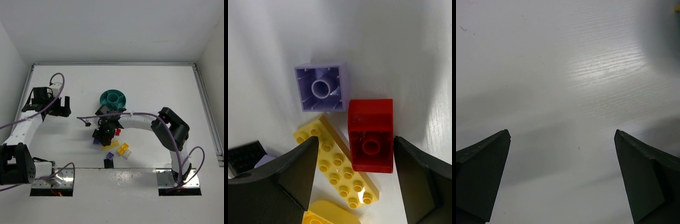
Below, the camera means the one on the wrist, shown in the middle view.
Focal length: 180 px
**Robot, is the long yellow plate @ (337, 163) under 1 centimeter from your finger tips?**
no

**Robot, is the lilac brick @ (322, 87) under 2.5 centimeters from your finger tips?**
no

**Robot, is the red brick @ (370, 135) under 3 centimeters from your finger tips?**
yes

